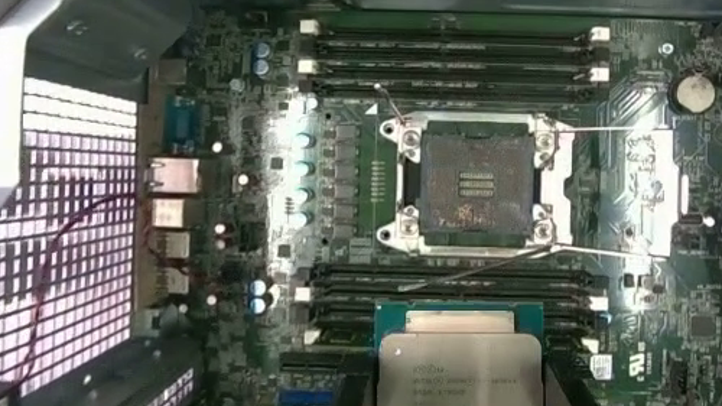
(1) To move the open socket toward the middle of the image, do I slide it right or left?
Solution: Left.
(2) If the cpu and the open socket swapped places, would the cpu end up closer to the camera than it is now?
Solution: No.
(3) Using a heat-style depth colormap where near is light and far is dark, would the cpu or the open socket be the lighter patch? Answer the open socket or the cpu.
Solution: The cpu.
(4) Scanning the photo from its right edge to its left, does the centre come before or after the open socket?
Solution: After.
